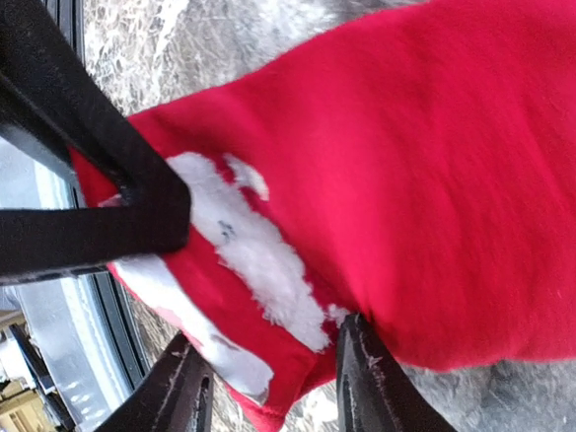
- Which is the more distant of the surface at (130, 80) and the surface at (536, 416)?
- the surface at (130, 80)
- Are the camera and the surface at (240, 115) separated by more than 40 millimeters?
- yes
- Which is closer to where the photo was taken from, the surface at (379, 321) or the surface at (103, 81)?
- the surface at (379, 321)
- Of the surface at (116, 372) and the surface at (92, 171), which is a longer way from the camera?
- the surface at (116, 372)
